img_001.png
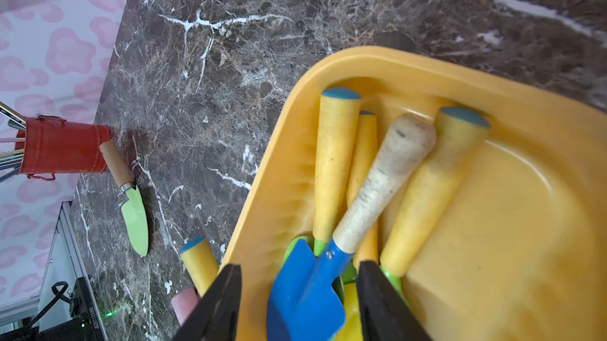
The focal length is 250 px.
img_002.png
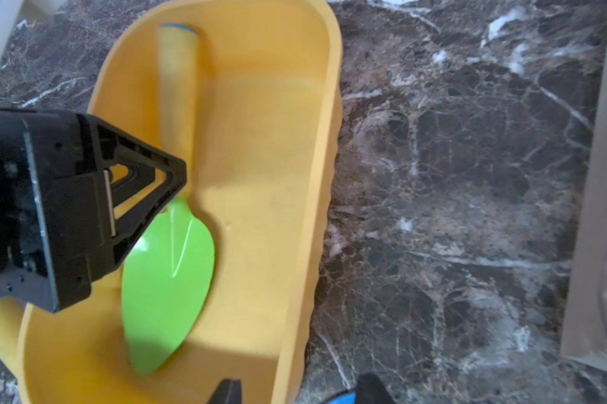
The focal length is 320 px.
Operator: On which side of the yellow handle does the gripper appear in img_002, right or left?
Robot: Right
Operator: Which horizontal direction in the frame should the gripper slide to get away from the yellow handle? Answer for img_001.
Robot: Left
